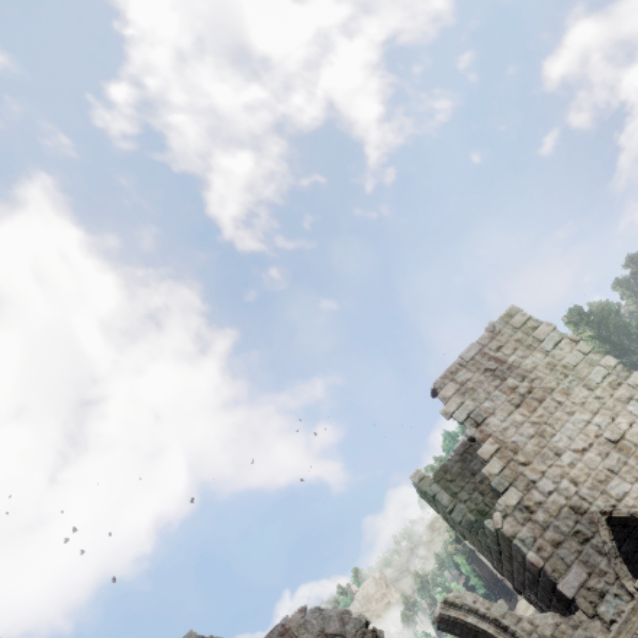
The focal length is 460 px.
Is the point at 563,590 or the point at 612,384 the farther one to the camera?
the point at 612,384

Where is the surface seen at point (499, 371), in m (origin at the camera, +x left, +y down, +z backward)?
(-5.64, 1.63, -13.75)

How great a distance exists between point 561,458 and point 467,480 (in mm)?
6427

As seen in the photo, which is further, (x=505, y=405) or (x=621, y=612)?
(x=505, y=405)

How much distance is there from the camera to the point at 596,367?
12.7 m

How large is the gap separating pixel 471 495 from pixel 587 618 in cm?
759

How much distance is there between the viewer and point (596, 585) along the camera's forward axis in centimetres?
975

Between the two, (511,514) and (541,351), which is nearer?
(511,514)

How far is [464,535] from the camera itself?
1615 centimetres

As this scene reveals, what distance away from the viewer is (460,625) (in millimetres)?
10366

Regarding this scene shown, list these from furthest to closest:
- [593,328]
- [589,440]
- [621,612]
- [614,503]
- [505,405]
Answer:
[593,328], [505,405], [589,440], [614,503], [621,612]

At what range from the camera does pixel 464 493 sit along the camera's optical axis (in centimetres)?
1719

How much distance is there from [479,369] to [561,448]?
3316 mm

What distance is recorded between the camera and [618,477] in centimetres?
1085

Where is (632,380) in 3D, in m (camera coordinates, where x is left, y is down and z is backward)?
(-8.83, 1.73, -12.08)

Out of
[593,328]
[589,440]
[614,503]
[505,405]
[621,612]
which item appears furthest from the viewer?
[593,328]

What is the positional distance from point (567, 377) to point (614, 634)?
8.27 meters

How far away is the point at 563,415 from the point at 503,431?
1.69 meters

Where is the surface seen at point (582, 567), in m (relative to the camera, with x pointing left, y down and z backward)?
(-6.08, 5.69, -10.04)

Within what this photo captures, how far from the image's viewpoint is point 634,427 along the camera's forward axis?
11417 millimetres

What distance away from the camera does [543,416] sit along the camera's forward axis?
40.8ft

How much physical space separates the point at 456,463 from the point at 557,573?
7.86 metres

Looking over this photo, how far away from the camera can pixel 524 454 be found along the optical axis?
473 inches
